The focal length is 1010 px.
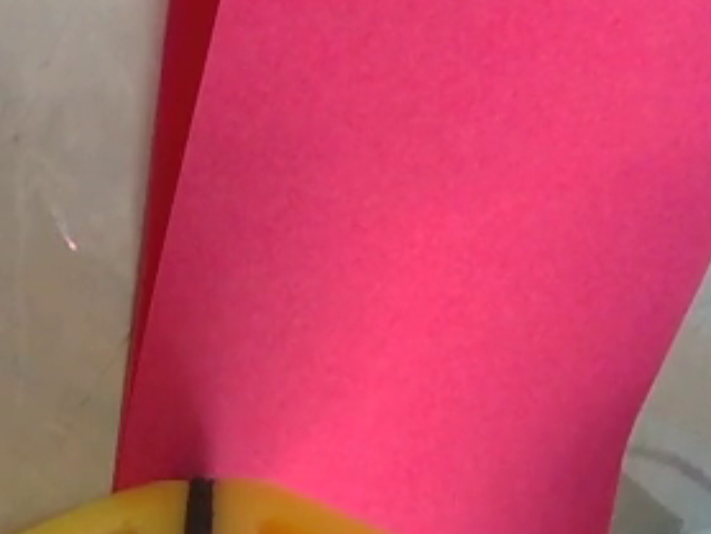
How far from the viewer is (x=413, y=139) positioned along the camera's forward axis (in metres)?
0.090

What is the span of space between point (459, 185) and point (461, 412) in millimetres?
32

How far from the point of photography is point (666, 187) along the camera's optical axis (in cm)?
12.9

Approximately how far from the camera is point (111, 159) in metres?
0.070

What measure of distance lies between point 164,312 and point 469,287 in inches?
1.50

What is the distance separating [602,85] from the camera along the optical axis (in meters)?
0.108

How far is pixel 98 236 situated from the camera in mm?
73

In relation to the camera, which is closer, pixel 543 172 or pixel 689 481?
pixel 543 172

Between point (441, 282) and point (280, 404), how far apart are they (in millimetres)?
21

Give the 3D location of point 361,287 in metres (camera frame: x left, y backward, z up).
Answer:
(0.000, -0.095, -0.002)

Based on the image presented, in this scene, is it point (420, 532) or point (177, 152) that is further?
point (420, 532)

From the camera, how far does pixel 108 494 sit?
0.086m

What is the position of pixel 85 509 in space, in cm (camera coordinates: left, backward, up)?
(2.2, -8.2, -2.0)

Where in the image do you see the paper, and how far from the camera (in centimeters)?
(459, 100), 9.2 centimeters

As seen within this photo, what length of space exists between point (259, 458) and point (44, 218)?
3.7 centimetres

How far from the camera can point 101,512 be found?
0.268ft

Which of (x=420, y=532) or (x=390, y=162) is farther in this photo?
(x=420, y=532)

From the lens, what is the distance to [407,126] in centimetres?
8.9
